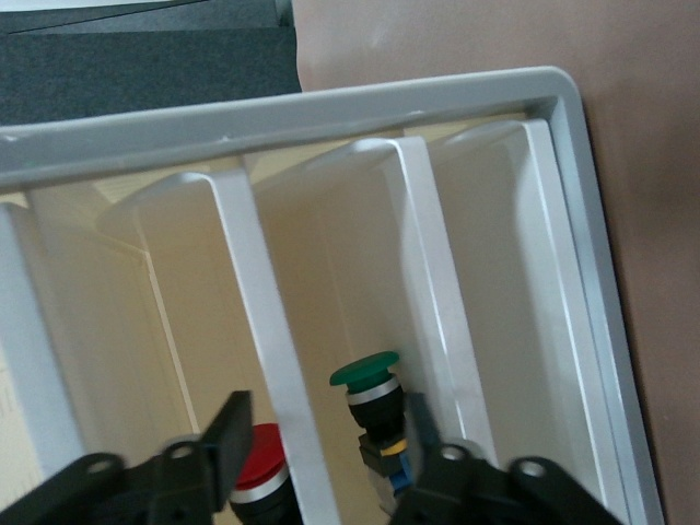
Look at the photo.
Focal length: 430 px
the green-capped button depth estimate ... 20.9 centimetres
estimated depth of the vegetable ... No vegetable in this image
foreground pick, the drawer @ [264, 284] vs pixel [603, 21] ... The drawer @ [264, 284]
